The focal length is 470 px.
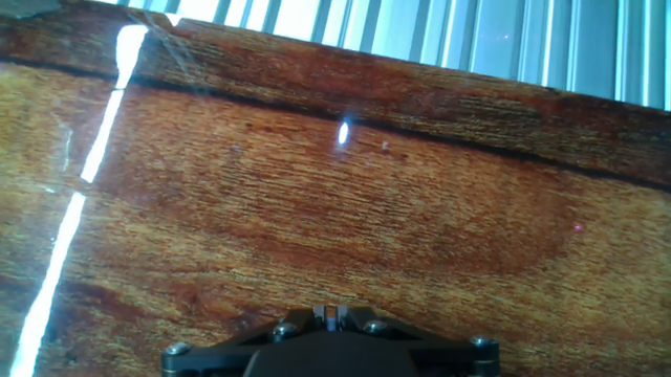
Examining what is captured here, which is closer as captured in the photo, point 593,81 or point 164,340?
point 164,340

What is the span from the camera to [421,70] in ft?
1.218

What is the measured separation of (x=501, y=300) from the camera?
0.325 metres

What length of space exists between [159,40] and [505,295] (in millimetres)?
321

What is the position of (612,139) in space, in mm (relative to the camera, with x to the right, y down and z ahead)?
(207, -34, 359)

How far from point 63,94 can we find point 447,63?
294 mm

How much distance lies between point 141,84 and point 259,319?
19.9cm

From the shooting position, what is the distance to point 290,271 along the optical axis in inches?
12.84

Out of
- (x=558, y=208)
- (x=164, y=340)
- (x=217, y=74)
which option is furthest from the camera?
(x=217, y=74)

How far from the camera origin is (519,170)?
350 millimetres

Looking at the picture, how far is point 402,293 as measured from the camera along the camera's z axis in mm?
324

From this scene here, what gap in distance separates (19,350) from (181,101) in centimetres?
20.0

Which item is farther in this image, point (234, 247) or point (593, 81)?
point (593, 81)

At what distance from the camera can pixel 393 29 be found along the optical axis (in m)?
0.381

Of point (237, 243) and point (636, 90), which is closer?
point (237, 243)

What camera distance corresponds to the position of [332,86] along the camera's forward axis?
36.5 cm

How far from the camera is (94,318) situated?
12.39 inches

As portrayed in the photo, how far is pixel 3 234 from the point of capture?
32.8cm

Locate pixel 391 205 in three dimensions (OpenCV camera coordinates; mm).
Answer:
(38, 16, 341)

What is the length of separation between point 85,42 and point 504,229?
34.8 cm

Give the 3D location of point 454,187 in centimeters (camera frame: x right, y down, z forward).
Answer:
(8.5, 0.3, 34.6)

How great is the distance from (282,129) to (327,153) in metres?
0.039

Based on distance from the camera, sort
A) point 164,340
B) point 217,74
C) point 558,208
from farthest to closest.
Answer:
point 217,74
point 558,208
point 164,340
